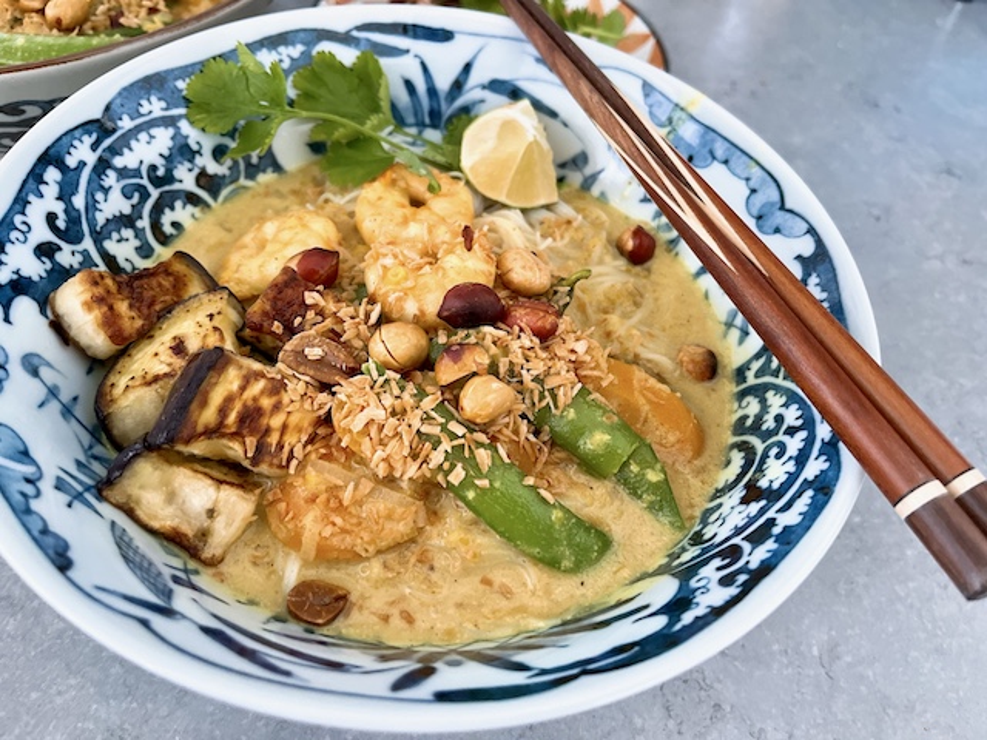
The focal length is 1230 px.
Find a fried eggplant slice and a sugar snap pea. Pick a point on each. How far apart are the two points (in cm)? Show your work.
Fried eggplant slice: at (236, 415), depth ≈ 26.7 cm
Sugar snap pea: at (518, 506), depth ≈ 27.6 cm
Offset in the image plane ≈ 6.5 cm
Depth offset = 27.6 - 26.7 = 0.9 cm
Total distance = √(offset in the image plane² + depth offset²) = √(6.5² + 0.9²) = 6.6 cm
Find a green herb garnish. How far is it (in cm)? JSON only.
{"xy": [324, 105], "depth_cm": 34.8}
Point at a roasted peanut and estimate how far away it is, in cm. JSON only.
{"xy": [320, 358], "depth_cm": 28.6}
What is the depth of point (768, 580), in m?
0.244
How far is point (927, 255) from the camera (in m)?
0.397
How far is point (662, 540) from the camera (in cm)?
28.4
